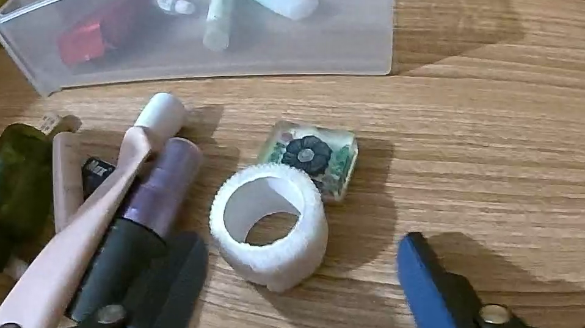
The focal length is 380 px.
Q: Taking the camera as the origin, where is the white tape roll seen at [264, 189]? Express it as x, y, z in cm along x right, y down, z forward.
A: (-1.2, 1.5, 13.1)
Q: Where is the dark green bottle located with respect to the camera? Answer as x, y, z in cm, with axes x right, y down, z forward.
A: (-13.9, 2.1, 14.4)
